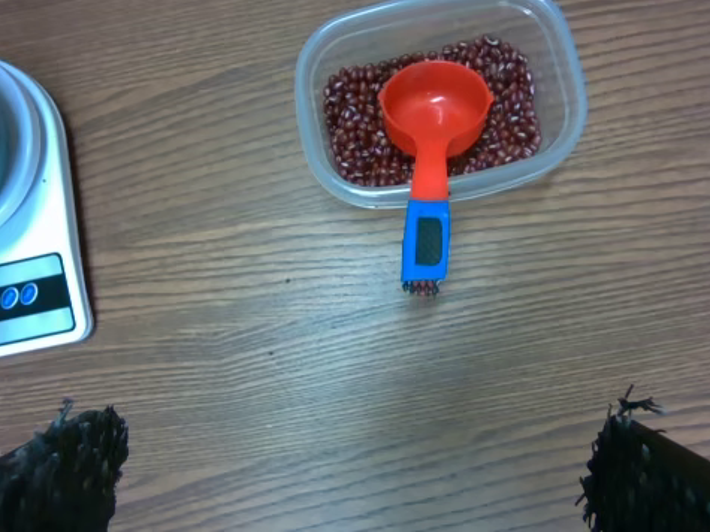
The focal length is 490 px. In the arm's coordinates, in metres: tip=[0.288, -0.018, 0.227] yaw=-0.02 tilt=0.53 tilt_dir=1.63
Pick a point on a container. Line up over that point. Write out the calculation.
Container: at (419, 23)
Going straight down, the gripper lands at: (382, 348)
Offset right in the image: about 0.023 m
Offset up in the image: about 0.198 m
Image right, in the arm's axes = (cos(yaw), sin(yaw)) = (cos(-0.02), sin(-0.02)) = (1.000, -0.020)
Image up, in the arm's axes = (-sin(yaw), cos(yaw)) = (0.020, 1.000)
Move = offset right * image right + offset up * image up = 0.023 * (1.000, -0.020) + 0.198 * (0.020, 1.000) = (0.027, 0.198) m
New position = tip + move = (0.288, -0.018) + (0.027, 0.198) = (0.315, 0.180) m
Distance to move = sqrt(0.027^2 + 0.198^2) = 0.200 m
Lined up before moving (within 0.02 m)? 0.200 >= 0.02, so no
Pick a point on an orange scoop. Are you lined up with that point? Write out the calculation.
Orange scoop: at (435, 97)
Going straight down, the gripper lands at: (382, 348)
Offset right in the image: about 0.035 m
Offset up in the image: about 0.164 m
Image right, in the arm's axes = (cos(yaw), sin(yaw)) = (cos(-0.02), sin(-0.02)) = (1.000, -0.020)
Image up, in the arm's axes = (-sin(yaw), cos(yaw)) = (0.020, 1.000)
Move = offset right * image right + offset up * image up = 0.035 * (1.000, -0.020) + 0.164 * (0.020, 1.000) = (0.038, 0.163) m
New position = tip + move = (0.288, -0.018) + (0.038, 0.163) = (0.326, 0.145) m
Distance to move = sqrt(0.038^2 + 0.163^2) = 0.167 m
Lined up (within 0.02 m)? 0.167 >= 0.02, so no
